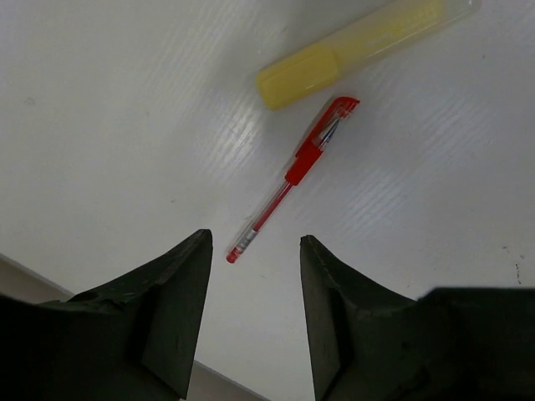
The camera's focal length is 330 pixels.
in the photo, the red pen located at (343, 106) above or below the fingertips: above
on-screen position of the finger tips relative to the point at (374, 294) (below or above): above
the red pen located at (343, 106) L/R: right
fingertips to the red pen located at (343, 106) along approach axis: 9 centimetres
